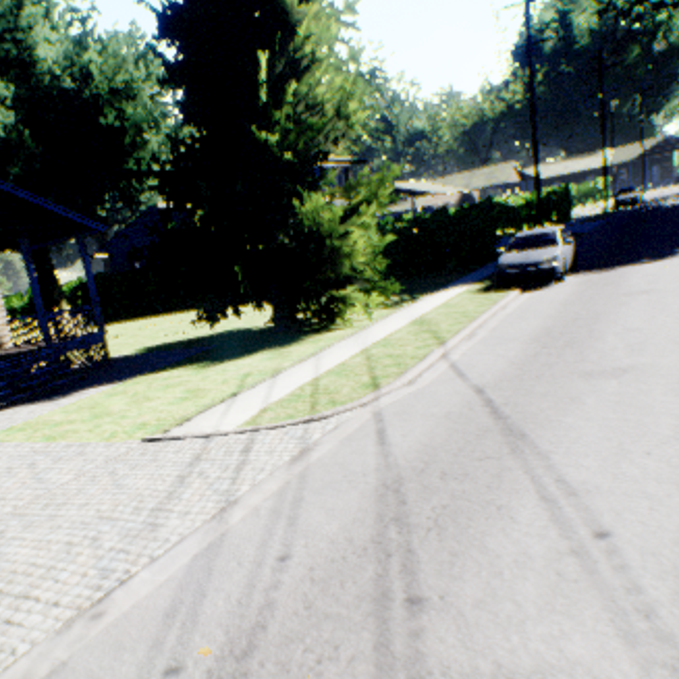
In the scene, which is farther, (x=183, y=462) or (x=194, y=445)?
(x=194, y=445)

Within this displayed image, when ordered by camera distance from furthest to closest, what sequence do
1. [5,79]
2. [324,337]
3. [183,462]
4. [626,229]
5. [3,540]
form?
[626,229], [5,79], [324,337], [183,462], [3,540]

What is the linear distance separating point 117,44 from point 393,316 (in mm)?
19721

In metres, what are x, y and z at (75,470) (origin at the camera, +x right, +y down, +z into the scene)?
(-4.21, 2.09, 9.87)

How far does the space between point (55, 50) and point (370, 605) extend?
3362cm

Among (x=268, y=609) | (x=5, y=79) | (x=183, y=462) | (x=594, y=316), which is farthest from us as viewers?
(x=5, y=79)

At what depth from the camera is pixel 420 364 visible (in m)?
13.4

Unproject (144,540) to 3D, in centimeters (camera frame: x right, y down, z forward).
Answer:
(-211, 219, 671)

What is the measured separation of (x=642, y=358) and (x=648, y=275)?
10375 millimetres

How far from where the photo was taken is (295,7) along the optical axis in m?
19.8

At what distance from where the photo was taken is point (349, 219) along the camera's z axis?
2268 centimetres

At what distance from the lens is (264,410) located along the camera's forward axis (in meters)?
11.6

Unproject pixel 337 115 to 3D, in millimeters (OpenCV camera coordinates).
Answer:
(-299, -6328, 20894)

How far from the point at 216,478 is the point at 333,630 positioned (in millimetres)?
4018

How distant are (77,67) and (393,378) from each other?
28707 mm

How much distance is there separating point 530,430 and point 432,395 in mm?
2586

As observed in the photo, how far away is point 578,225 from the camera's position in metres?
52.1

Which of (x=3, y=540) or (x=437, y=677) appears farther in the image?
(x=3, y=540)

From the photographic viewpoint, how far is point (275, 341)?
20669 mm

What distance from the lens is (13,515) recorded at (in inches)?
318

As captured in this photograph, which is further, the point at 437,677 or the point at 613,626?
the point at 613,626

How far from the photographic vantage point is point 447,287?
26471 millimetres

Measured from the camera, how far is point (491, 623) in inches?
186
